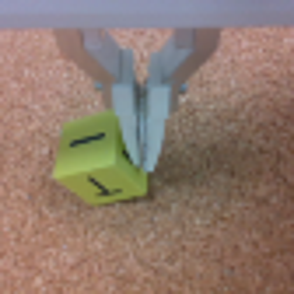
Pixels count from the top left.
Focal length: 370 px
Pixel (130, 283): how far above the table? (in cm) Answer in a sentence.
Its height is 0.0 centimeters.
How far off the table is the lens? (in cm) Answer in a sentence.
The camera is at 18.1 centimeters.
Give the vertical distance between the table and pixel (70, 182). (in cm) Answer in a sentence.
Its height is 3.0 centimeters.
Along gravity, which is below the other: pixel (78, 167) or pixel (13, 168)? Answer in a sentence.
Pixel (13, 168) is lower.
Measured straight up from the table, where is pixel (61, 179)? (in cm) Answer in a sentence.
It's 3.5 centimeters up.
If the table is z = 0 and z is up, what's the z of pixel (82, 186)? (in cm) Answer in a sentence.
Its height is 2.2 centimeters.
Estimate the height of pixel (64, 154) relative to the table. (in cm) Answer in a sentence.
Its height is 3.7 centimeters.
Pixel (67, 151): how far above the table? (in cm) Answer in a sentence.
It's 3.7 centimeters up.
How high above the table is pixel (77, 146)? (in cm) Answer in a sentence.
Its height is 3.8 centimeters.
